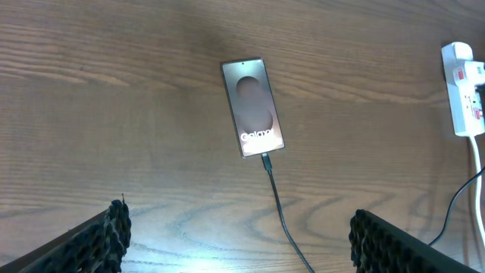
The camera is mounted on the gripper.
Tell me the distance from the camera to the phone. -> 42 cm
